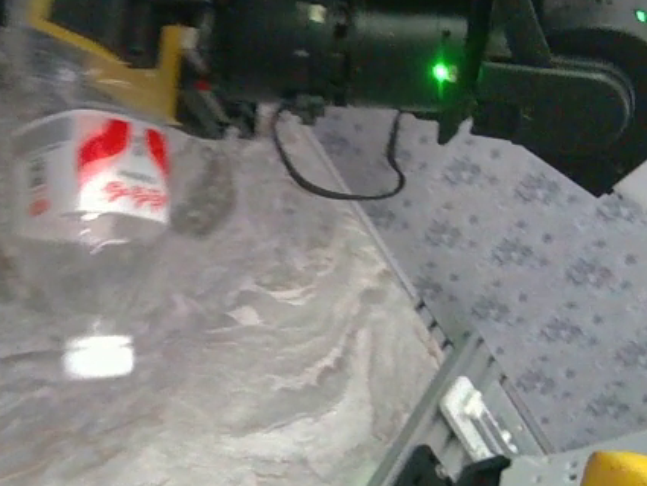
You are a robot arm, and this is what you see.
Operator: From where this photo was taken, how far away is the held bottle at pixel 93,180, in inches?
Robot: 10.4 in.
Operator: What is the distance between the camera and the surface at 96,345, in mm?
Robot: 432 mm.
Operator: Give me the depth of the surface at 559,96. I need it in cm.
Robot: 23.1 cm.
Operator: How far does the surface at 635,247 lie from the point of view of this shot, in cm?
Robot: 67.6 cm.
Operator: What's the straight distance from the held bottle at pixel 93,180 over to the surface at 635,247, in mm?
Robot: 604 mm.
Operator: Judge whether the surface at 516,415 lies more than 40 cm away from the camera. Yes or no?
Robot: Yes.
